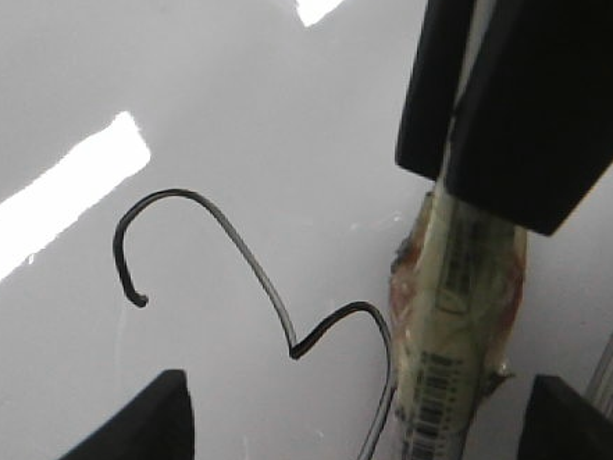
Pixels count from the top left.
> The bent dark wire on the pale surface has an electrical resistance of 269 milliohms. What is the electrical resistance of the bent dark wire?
269 milliohms
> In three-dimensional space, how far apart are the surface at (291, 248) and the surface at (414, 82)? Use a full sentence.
Measured in 3D, the distance from the surface at (291, 248) to the surface at (414, 82) is 9.0 centimetres.
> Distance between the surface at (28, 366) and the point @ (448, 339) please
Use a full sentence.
The segment joining the surface at (28, 366) and the point @ (448, 339) has a length of 11.2 centimetres.
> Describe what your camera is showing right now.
A close-up of a shiny pale grey surface with bright reflections, a bent dark wire, a blurry yellowish translucent item with dark markings on the right, and black gripper parts at the edges.
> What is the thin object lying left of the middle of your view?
It is a thin, dark piece of wire or cable bent into a wavy, hooked shape.
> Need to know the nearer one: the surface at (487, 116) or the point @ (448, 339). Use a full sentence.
Between the surface at (487, 116) and the point @ (448, 339), the lens is nearest to the surface at (487, 116).
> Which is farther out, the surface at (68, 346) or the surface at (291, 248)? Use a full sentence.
Seen from the camera, of the surface at (68, 346) and the surface at (291, 248) the further one is the surface at (291, 248).
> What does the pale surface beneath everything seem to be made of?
Smooth, glossy plastic or painted material
